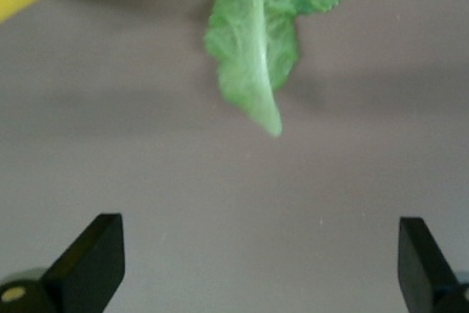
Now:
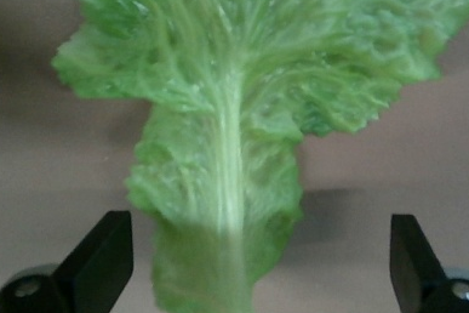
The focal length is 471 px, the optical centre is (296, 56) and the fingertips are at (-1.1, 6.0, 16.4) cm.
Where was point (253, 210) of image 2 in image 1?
[270, 51]
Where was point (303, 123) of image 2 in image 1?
[296, 6]
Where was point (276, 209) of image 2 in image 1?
[283, 51]
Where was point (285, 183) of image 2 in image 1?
[287, 38]
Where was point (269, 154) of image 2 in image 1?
[278, 22]
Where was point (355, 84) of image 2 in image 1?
out of view
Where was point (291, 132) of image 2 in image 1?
[290, 9]
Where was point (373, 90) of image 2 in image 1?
out of view
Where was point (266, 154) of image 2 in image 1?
[276, 22]
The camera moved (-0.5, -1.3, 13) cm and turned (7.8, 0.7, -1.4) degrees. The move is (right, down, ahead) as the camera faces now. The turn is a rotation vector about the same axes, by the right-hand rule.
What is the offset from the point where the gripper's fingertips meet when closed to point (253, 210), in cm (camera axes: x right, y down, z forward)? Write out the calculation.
In image 1: (270, 51)
Lens distortion: small
Without the rotation = (270, 51) rotated by (-7.8, -0.7, 1.4) degrees = (263, 115)
Parallax in y = 115 - 210 = -95 px
Pixels from centre = 115 - 56 = 59 px
Depth = (focal length · move down - pixels from centre · move ahead) / parallax = (471 · (-1.3) - 59 · 13) / (-95) = (-612.3 - 767) / (-95) = -1379.3 / (-95) = 14.5 cm
Right of the camera = (x - centre x) · depth / focal length = (253 - 296) · 14.5 / 471 = -1.3 cm
Down from the camera = (y - centre y) · depth / focal length = (210 - 56) · 14.5 / 471 = 4.7 cm
Offset = (right, down, depth) - fingertips = (-1.3, 4.7, 14.5) - (-1.1, 6.0, 16.4) = (-0.2, -1.3, -1.9) cm
Between the fingers? maybe
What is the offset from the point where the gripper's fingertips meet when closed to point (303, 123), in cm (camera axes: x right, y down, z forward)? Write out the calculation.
In image 1: (296, 6)
Lens distortion: small
Without the rotation = (296, 6) rotated by (-7.8, -0.7, 1.4) degrees = (291, 70)
Parallax in y = 70 - 123 = -53 px
Pixels from centre = 70 - 56 = 14 px
Depth = (focal length · move down - pixels from centre · move ahead) / parallax = (471 · (-1.3) - 14 · 13) / (-53) = (-612.3 - 182) / (-53) = -794.3 / (-53) = 15.0 cm
Right of the camera = (x - centre x) · depth / focal length = (303 - 296) · 15.0 / 471 = 0.2 cm
Down from the camera = (y - centre y) · depth / focal length = (123 - 56) · 15.0 / 471 = 2.1 cm
Offset = (right, down, depth) - fingertips = (0.2, 2.1, 15.0) - (-1.1, 6.0, 16.4) = (1.3, -3.9, -1.4) cm
Between the fingers? no
